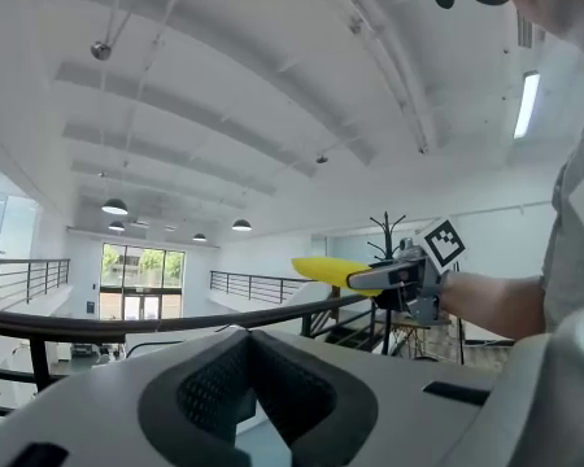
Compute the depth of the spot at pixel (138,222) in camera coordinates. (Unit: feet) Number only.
17.2
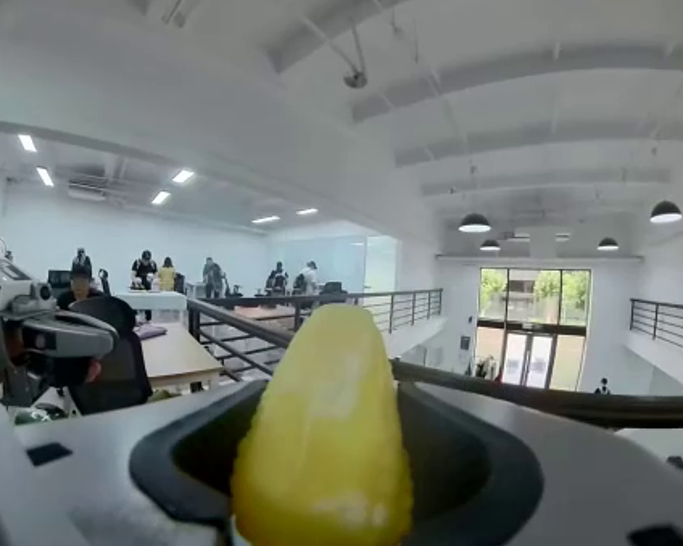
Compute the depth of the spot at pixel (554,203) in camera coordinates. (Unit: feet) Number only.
14.7
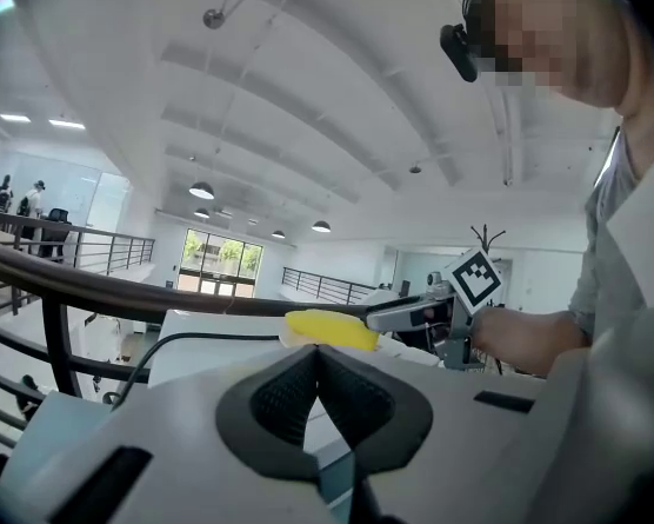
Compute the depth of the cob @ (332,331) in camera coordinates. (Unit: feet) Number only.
0.9
